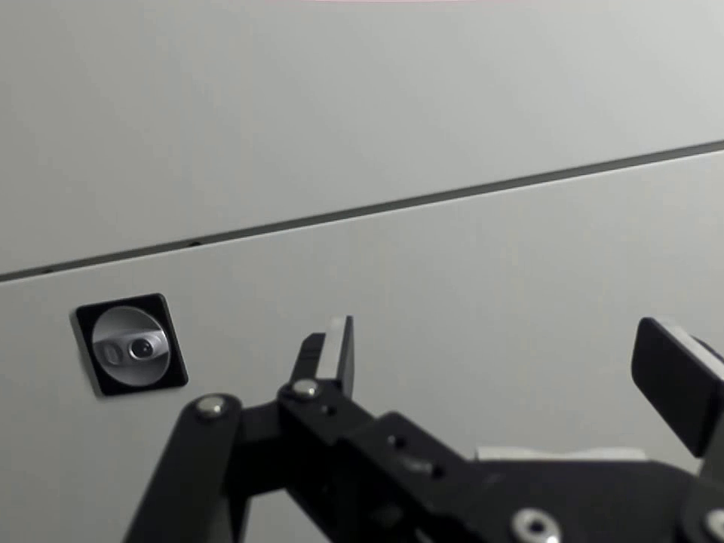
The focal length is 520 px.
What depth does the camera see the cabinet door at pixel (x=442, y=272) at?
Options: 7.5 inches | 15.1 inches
15.1 inches
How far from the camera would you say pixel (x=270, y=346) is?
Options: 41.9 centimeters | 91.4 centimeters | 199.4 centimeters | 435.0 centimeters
41.9 centimeters
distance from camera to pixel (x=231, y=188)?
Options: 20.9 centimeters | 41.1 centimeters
41.1 centimeters
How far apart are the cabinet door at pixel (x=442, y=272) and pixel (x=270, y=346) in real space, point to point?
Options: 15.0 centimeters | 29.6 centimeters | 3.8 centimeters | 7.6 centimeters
15.0 centimeters
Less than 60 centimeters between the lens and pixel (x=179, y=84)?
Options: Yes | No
Yes
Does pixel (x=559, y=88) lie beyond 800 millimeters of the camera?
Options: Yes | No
No
